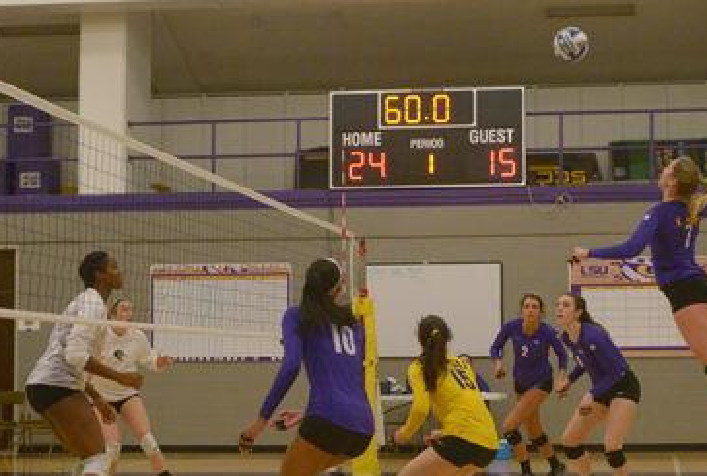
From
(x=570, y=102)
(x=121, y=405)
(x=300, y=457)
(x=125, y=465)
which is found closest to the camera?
(x=300, y=457)

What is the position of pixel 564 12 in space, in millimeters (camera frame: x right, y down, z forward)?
(3173, -3392, 19780)

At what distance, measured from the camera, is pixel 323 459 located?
599cm

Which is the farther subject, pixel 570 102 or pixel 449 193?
pixel 570 102

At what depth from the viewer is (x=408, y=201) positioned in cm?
1713

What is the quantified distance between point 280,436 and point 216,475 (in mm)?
3860

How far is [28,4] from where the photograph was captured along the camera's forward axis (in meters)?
18.3

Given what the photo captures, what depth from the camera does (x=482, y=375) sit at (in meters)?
16.7

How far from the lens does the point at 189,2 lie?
1828 cm

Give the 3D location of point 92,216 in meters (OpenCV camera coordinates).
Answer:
(-3.43, -0.28, 17.58)

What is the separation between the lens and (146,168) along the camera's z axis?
19922 mm

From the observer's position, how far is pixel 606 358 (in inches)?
373

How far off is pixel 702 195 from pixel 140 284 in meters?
10.8

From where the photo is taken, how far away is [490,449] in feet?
21.9

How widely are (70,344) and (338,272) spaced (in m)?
1.80

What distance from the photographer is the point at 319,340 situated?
6.04m

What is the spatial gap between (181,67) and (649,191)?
8.73 metres

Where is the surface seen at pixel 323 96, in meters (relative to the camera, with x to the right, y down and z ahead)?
(-0.50, -2.37, 22.16)

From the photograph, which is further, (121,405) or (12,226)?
(12,226)

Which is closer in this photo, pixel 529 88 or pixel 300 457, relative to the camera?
pixel 300 457

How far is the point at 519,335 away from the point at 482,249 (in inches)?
241

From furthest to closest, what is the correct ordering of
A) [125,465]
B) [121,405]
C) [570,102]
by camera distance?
1. [570,102]
2. [125,465]
3. [121,405]

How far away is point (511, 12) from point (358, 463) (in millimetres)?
9231
